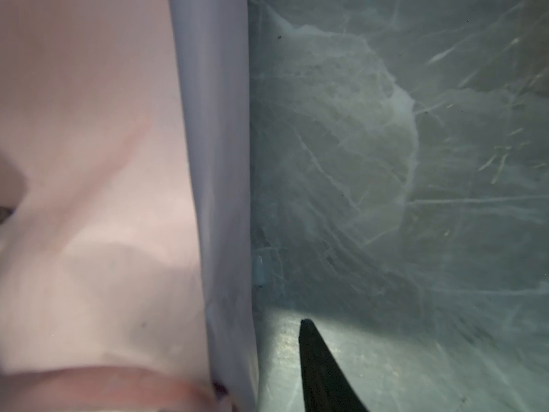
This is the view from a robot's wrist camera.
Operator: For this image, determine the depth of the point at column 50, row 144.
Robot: Looks like 2.3 inches.
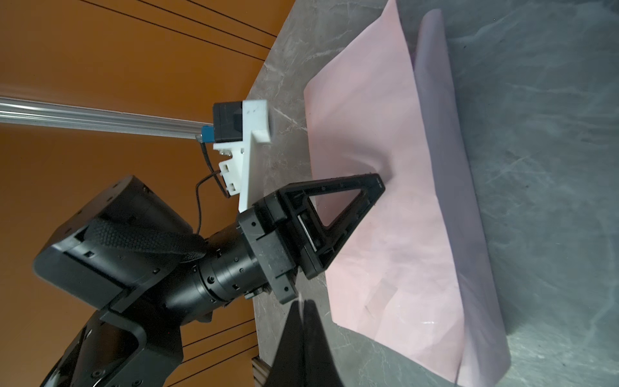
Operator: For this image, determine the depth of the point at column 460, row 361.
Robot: Looks like 5.4 inches.
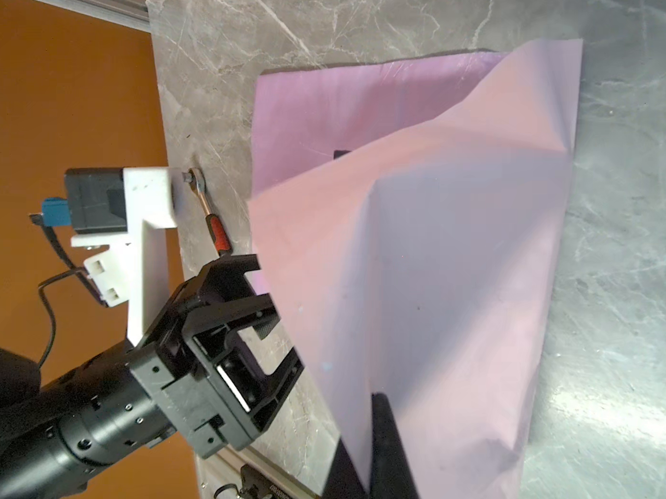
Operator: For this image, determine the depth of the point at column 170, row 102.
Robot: Looks like 22.1 inches.
